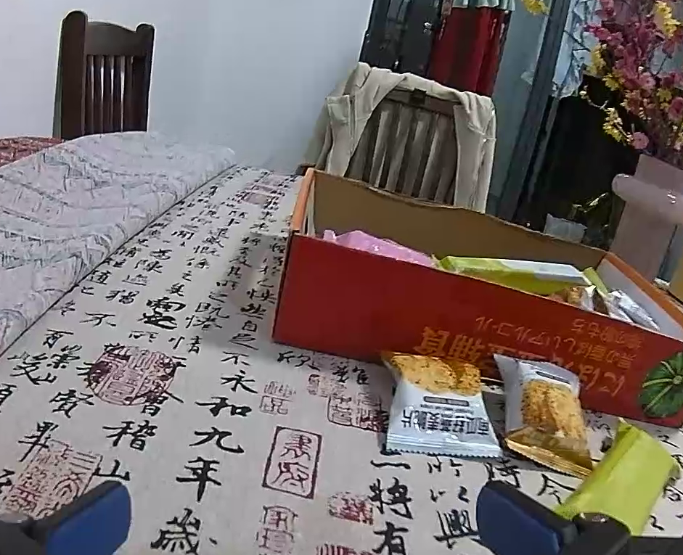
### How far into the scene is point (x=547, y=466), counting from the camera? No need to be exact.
Somewhere near 271 millimetres.

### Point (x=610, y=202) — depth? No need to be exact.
Looks like 3647 millimetres.

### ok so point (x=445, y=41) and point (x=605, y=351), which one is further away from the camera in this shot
The more distant is point (x=445, y=41).

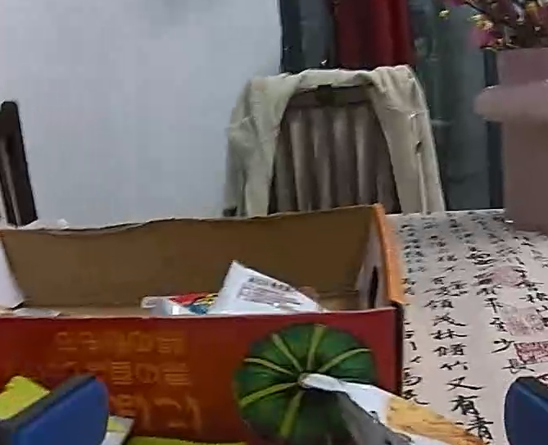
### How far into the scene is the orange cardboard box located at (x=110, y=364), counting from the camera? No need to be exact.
Somewhere near 248 millimetres.

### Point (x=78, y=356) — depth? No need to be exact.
Looks like 249 millimetres.

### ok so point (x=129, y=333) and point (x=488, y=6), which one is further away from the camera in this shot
The more distant is point (x=488, y=6).

